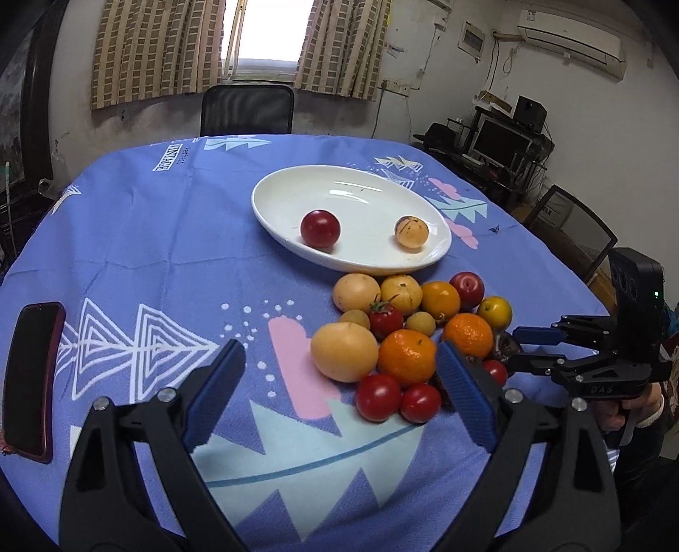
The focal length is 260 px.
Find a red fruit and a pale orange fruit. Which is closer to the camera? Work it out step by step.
Red fruit: pixel (320, 229), depth ≈ 25.1 cm
Pale orange fruit: pixel (411, 231), depth ≈ 29.1 cm
Comparison: 25.1 < 29.1
Answer: red fruit
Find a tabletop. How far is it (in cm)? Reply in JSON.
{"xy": [140, 237], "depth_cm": 23.6}
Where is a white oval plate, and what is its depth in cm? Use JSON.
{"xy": [292, 186], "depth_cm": 36.4}
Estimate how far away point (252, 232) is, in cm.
28.8
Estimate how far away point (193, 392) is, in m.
0.070
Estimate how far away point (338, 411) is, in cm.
15.8
